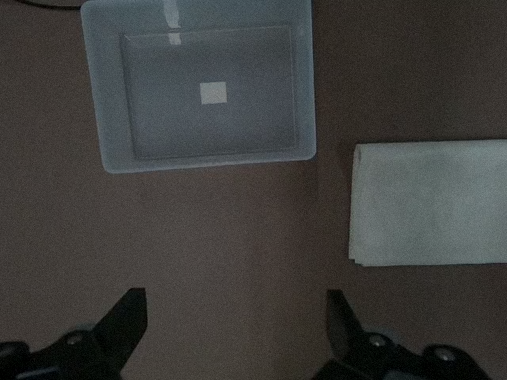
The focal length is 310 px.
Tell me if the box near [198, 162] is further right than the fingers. nope
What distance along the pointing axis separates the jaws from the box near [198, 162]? 33 centimeters
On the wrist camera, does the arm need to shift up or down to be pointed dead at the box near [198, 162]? up
